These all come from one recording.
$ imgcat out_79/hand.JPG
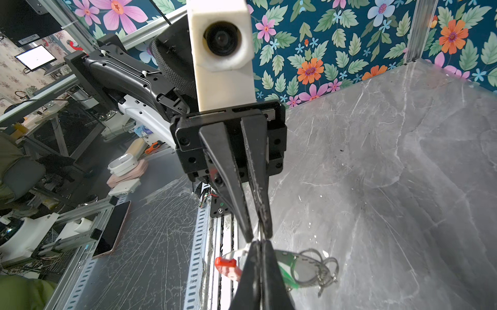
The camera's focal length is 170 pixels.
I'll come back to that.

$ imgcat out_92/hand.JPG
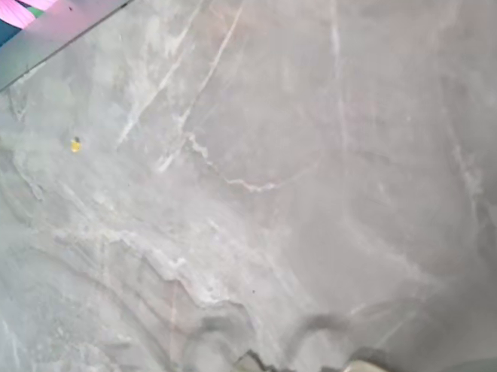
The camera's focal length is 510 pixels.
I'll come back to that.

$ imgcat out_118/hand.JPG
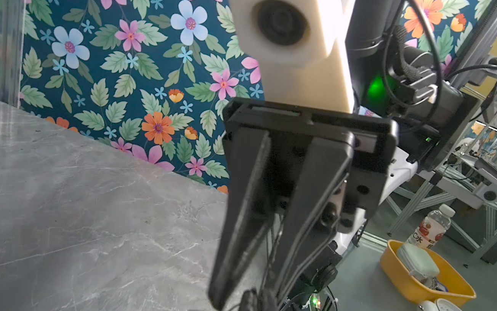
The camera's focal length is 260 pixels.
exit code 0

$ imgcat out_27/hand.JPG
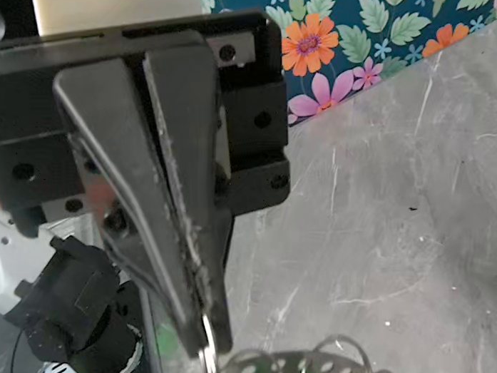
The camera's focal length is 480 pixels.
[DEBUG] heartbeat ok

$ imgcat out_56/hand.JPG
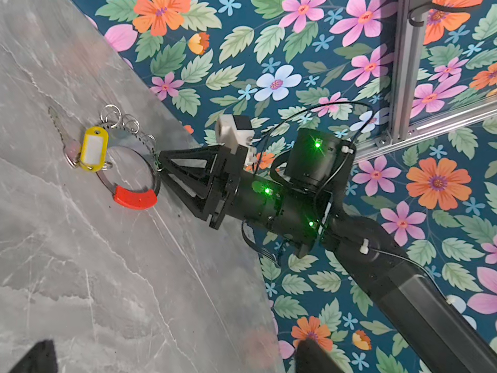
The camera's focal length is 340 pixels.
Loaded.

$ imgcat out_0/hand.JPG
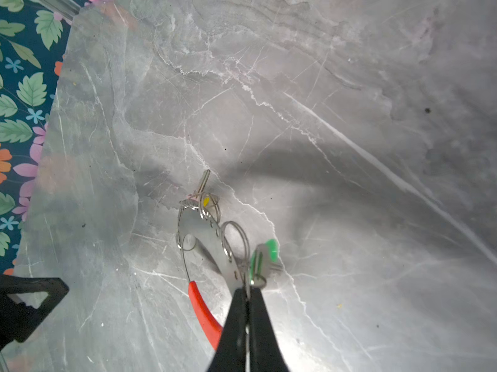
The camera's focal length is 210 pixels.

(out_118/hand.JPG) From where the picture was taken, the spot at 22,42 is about 64.3 centimetres away.
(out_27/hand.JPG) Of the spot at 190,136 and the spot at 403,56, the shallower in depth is the spot at 190,136.
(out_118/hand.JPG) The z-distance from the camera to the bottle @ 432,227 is 80.1 centimetres.
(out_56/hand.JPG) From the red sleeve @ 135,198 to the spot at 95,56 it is 16.5 centimetres.
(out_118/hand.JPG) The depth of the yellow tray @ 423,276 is 63.0 centimetres.
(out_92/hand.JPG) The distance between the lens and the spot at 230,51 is 14.9 centimetres.
